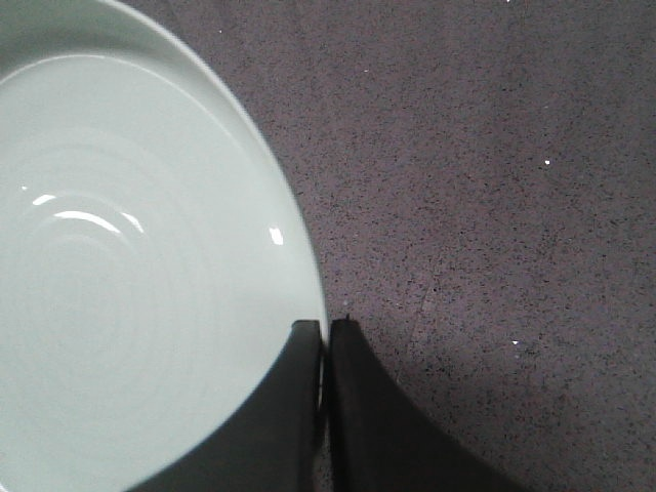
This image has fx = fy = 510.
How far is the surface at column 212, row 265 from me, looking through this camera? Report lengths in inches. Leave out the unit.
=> 6.2
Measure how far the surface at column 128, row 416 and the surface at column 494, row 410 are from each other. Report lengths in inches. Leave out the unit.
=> 10.2
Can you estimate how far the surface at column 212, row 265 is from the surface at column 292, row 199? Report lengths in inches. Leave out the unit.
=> 1.3
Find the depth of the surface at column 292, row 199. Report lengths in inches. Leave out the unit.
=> 6.0
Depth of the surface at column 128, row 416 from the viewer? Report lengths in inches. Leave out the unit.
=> 6.3
